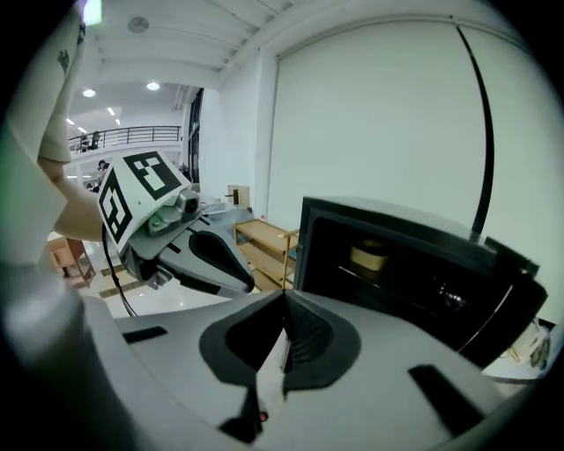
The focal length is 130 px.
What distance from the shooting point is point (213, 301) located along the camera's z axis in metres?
1.15

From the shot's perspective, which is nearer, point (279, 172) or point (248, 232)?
point (248, 232)

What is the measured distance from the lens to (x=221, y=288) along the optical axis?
0.12 metres

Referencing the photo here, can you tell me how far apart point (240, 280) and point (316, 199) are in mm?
199

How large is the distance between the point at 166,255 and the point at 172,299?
1602 mm

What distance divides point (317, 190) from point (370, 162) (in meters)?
0.45

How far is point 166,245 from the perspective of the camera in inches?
4.14

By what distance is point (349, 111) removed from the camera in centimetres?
73.6

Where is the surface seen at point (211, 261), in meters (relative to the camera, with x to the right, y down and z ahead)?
(-0.078, 0.039, 0.132)

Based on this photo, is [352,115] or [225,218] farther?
[225,218]

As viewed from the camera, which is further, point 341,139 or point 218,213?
point 218,213

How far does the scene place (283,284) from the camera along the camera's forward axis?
913 mm

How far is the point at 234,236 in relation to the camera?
1.30 m

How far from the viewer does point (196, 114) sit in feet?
12.91

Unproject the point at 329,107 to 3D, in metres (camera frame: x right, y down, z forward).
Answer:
(0.355, -0.921, 0.822)

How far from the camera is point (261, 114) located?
44.54 inches

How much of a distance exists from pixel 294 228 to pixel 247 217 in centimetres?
50.7

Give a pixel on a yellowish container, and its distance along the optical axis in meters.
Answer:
(370, 255), 0.322 meters
